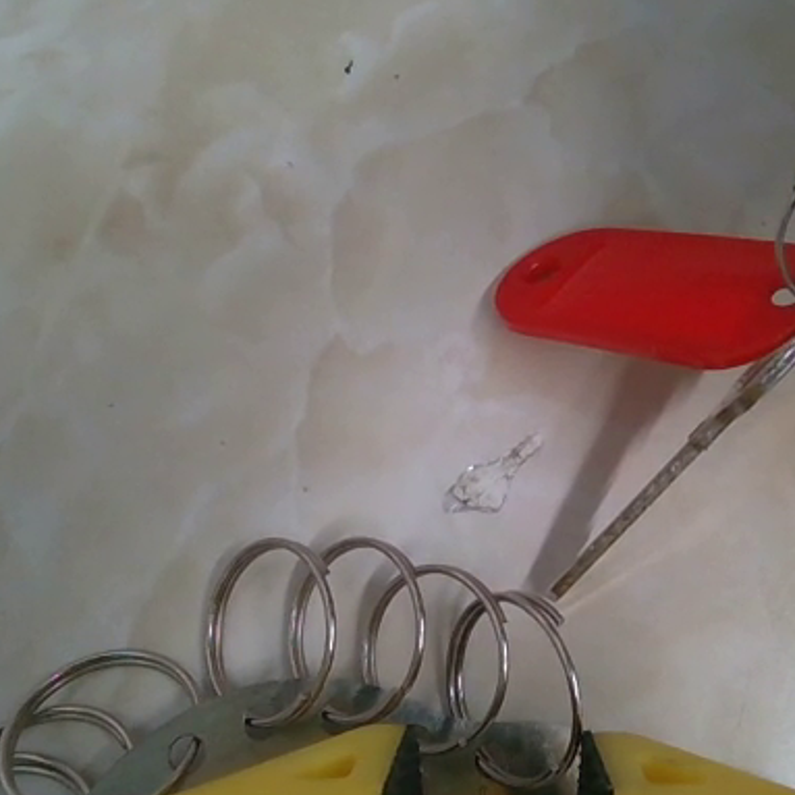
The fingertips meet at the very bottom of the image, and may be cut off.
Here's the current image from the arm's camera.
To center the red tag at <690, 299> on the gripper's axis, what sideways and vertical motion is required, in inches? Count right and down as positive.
(+0.9, -1.9)
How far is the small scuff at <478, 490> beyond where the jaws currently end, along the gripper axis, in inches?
1.3
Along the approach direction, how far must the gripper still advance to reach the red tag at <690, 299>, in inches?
1.1
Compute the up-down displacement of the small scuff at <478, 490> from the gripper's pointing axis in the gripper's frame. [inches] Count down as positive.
-0.8
